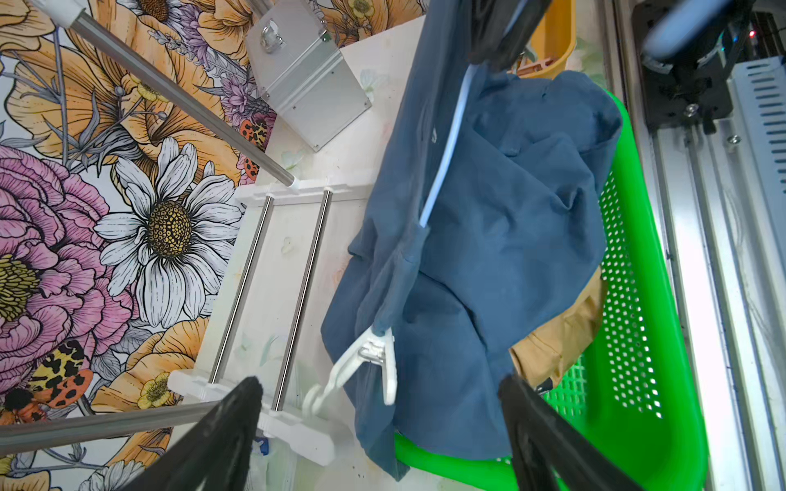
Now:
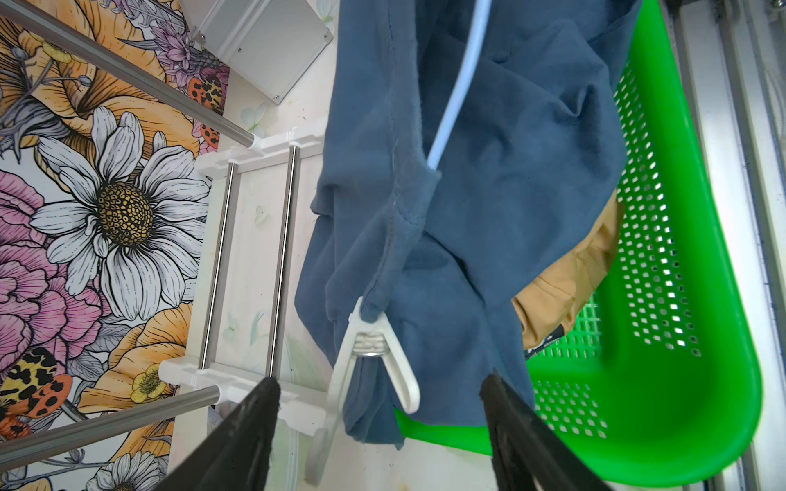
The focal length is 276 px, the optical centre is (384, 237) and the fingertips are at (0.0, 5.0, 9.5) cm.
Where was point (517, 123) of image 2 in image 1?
[522, 207]
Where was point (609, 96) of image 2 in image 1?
[594, 198]
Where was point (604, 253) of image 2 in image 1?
[590, 322]
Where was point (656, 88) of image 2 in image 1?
[630, 197]
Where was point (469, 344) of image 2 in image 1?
[472, 381]
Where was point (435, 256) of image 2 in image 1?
[450, 304]
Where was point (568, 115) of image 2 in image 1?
[562, 207]
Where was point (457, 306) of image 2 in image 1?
[465, 348]
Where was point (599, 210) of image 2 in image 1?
[583, 285]
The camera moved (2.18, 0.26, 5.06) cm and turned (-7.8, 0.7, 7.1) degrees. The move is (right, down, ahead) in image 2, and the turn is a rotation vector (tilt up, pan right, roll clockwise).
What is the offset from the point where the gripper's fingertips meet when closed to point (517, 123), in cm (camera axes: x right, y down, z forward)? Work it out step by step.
Same point in image 1: (522, 207)
Lens distortion: small, but non-square pixels can throw off triangulation
Depth by eye ≈ 21.2 cm
Right of the camera ≈ 10.2 cm
Down from the camera ≈ -8.3 cm
From the fingertips = (right, down, depth) - fingertips = (10.2, -8.3, 21.2) - (0.0, 5.0, 9.5) = (10.2, -13.3, 11.7) cm
Between the fingers? no
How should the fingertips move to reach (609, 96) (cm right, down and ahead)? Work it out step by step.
Same point in image 1: (594, 198)
Lens distortion: small, but non-square pixels can throw off triangulation
Depth by eye ≈ 18.9 cm
Right of the camera ≈ 15.5 cm
Down from the camera ≈ -9.1 cm
From the fingertips = (right, down, depth) - fingertips = (15.5, -9.1, 18.9) - (0.0, 5.0, 9.5) = (15.5, -14.1, 9.4) cm
Between the fingers? no
